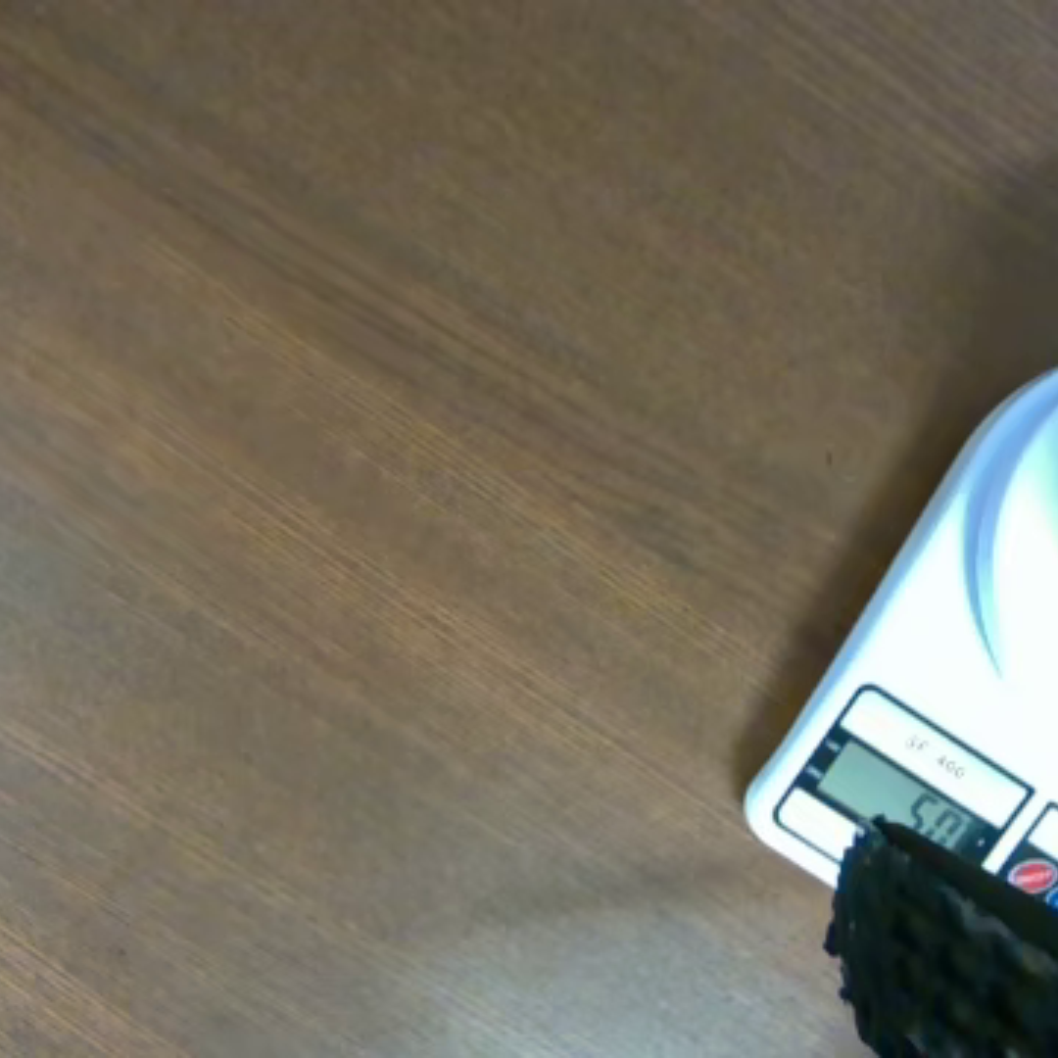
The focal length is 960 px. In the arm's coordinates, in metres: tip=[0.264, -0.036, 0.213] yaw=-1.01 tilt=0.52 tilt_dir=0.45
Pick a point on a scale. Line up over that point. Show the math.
Scale: at (1030, 736)
Where the gripper would land: (366, 673)
Offset right in the picture ≈ 0.216 m
Offset up in the picture ≈ -0.017 m
Picture right, in the arm's axes = (cos(yaw), sin(yaw)) = (cos(-1.01), sin(-1.01)) = (0.532, -0.847)
Picture up, in the arm's axes = (-sin(yaw), cos(yaw)) = (0.847, 0.532)
Move = offset right × picture right + offset up × picture up = 0.216 × (0.532, -0.847) + (-0.017) × (0.847, 0.532) = (0.101, -0.192) m
Goal = tip + move = (0.264, -0.036) + (0.101, -0.192) = (0.365, -0.228) m
Distance to move = √(0.101² + (-0.192)²) = 0.217 m
Lined up already (within 0.02 m)? 0.217 ≥ 0.02, so no
